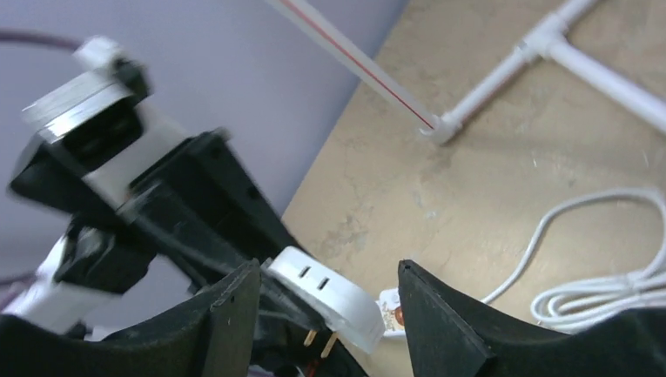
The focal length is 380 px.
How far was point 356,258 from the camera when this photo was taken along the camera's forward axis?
2.101ft

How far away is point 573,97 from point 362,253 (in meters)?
0.379

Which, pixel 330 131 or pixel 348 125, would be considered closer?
pixel 348 125

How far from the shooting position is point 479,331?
3.75 inches

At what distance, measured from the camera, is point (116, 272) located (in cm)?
32.2

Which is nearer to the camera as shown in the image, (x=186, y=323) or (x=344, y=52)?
(x=186, y=323)

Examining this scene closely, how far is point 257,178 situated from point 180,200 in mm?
589

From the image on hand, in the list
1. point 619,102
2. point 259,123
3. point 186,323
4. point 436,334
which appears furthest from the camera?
point 259,123

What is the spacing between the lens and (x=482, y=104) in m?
0.572

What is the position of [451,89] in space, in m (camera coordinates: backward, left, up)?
(-0.626, -0.197, 0.165)

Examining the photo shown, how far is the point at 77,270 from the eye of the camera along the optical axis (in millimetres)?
312

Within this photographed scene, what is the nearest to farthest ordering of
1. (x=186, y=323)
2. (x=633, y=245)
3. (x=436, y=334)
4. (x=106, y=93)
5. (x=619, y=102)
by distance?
(x=186, y=323) → (x=436, y=334) → (x=106, y=93) → (x=633, y=245) → (x=619, y=102)

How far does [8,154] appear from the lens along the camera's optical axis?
1.851 ft

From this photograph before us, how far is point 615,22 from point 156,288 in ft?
2.948

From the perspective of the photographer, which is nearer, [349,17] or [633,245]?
[633,245]

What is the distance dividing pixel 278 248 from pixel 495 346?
16.1 centimetres

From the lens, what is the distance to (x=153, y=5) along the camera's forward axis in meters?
0.583

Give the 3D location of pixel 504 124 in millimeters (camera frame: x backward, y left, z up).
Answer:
(-540, -246, 93)

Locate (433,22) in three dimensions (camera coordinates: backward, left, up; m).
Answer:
(-0.705, -0.190, 0.313)

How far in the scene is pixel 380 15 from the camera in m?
0.795

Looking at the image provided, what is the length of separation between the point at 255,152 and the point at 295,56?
208 millimetres

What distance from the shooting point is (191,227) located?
21.2 cm

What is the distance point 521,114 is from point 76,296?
570 mm
